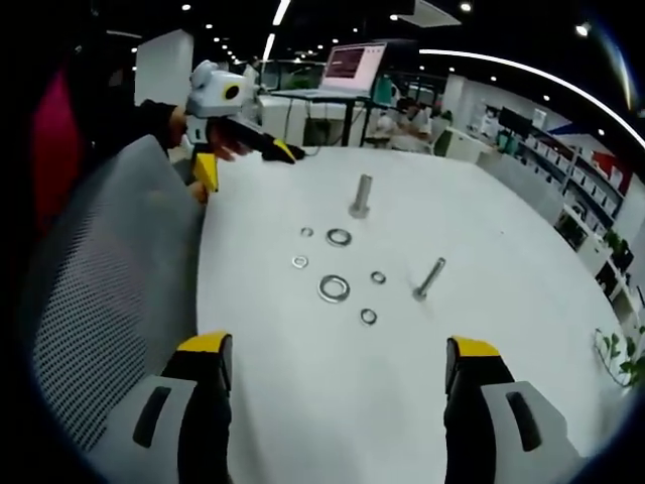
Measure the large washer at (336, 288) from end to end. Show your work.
True span ~ 3.5 cm
Edges: (318, 288), (350, 288)
Span in pixels = 350 - 318 = 32 px
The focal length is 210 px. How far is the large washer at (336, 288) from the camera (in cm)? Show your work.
Depth = focal length * true span / span in pixels = 210 * 3.5 / 32 = 23.0 cm
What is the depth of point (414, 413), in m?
0.135
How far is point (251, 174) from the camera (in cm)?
41.7
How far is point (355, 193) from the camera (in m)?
0.404
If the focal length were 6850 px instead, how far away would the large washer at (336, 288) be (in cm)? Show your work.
Depth = focal length * true span / span in pixels = 6850 * 3.5 / 32 = 749.2 cm
